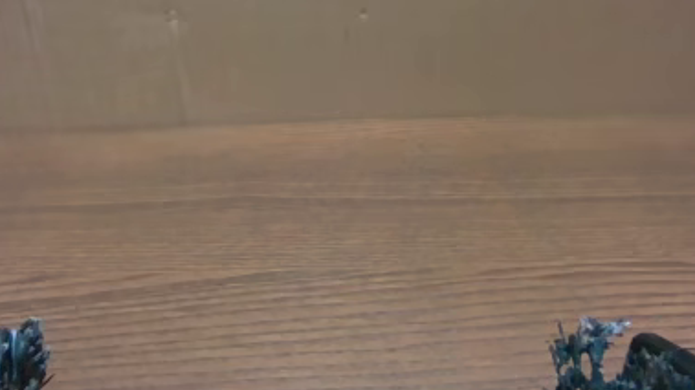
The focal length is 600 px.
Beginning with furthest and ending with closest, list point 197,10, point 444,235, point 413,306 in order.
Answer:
1. point 197,10
2. point 444,235
3. point 413,306

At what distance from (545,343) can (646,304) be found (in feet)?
0.249

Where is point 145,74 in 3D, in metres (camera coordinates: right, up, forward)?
(-0.211, 0.127, 0.610)

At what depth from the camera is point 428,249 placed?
428 mm

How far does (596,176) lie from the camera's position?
510mm

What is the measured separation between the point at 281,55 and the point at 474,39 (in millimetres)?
195

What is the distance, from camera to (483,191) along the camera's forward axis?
49.6 cm

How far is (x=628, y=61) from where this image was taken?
60.0cm

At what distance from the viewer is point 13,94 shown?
62.0 centimetres

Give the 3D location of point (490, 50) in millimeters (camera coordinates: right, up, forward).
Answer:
(145, 147, 595)

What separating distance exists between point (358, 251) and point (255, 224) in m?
0.088

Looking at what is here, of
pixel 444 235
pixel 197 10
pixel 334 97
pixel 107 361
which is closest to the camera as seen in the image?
pixel 107 361

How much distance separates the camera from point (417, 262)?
416 mm

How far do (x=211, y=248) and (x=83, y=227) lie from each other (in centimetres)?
11.3

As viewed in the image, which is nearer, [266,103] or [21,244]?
[21,244]

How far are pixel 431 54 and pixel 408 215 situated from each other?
0.208 m

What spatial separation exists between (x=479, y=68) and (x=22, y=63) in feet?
1.559

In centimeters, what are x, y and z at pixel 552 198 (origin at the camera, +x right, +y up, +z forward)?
(16.4, -0.2, 48.1)

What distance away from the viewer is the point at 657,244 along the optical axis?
426mm

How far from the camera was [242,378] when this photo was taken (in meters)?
0.335

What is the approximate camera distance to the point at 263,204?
1.610ft

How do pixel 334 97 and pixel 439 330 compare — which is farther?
pixel 334 97

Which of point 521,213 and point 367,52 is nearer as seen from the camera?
point 521,213
